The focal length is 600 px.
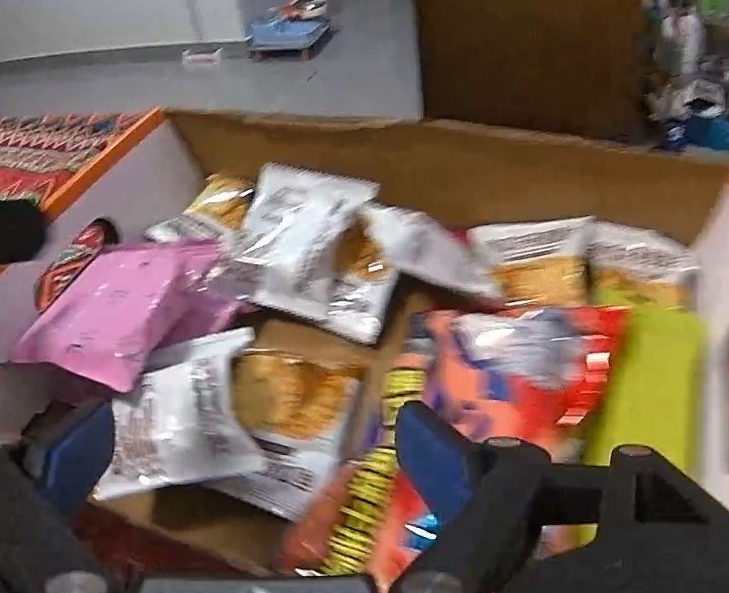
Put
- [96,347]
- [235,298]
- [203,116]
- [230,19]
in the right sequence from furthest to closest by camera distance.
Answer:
[230,19] > [203,116] > [235,298] > [96,347]

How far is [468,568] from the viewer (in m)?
0.064

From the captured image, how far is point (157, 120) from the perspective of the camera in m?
0.330

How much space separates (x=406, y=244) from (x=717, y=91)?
1751 mm

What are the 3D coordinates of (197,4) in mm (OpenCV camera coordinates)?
(-725, -1339, 2459)

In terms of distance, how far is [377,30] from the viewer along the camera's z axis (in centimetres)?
272.6

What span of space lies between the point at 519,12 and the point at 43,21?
2.879 m

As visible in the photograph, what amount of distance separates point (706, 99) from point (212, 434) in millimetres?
1829

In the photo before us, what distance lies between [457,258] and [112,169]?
18.7 cm

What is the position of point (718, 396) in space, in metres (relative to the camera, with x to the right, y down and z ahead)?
(0.146, 0.041, 0.213)

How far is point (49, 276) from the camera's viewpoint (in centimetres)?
26.4

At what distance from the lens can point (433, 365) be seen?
0.738 feet

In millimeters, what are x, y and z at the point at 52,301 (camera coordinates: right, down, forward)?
(-149, 4, 263)

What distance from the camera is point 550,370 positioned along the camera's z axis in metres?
0.215

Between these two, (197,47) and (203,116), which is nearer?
(203,116)

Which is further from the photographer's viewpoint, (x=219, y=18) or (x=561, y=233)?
(x=219, y=18)

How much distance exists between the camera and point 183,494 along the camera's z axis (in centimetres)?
22.4

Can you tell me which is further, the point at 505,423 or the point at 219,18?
the point at 219,18

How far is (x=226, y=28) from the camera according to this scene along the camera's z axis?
2.525 metres

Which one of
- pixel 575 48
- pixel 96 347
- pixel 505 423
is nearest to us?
pixel 505 423

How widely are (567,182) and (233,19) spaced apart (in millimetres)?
2590

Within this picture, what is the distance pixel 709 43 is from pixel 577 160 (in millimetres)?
1649

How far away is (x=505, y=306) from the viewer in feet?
0.818
